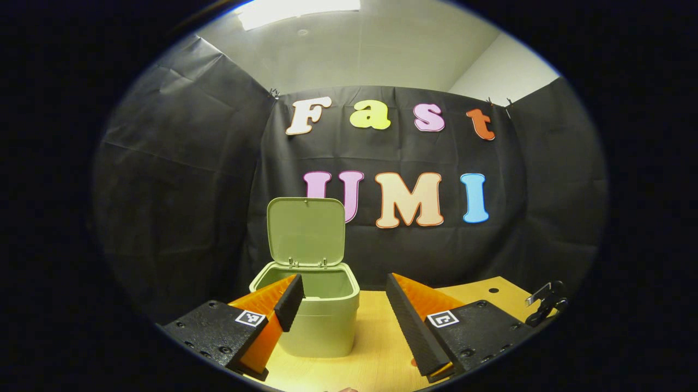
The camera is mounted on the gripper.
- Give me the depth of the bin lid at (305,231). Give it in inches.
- 14.9 inches, roughly.
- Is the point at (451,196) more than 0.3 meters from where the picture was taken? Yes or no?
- yes
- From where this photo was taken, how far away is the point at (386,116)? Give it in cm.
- That's 82.3 centimeters.
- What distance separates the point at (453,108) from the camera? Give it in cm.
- The camera is 76.5 centimeters from the point at (453,108).
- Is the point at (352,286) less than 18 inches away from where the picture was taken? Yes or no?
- yes
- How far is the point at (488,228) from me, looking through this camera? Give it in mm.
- 652 millimeters, roughly.
